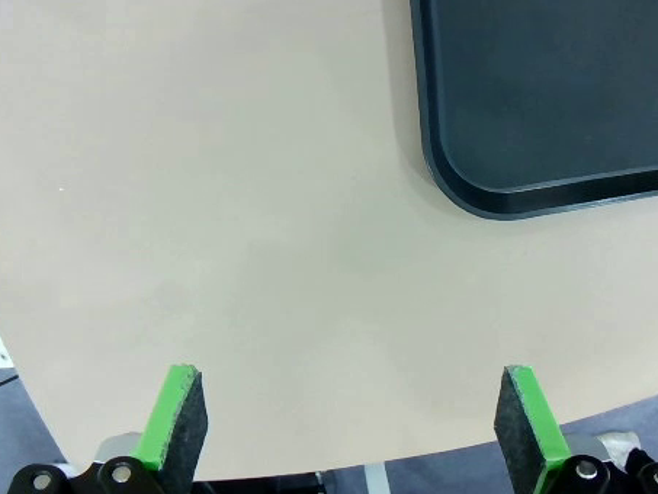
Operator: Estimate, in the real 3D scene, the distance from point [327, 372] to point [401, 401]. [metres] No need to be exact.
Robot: 0.07m
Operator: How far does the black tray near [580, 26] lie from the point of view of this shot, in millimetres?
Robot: 268mm
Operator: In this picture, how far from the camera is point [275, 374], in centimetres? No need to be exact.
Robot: 37cm
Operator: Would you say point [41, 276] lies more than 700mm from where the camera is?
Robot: Nope
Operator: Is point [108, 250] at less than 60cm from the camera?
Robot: Yep
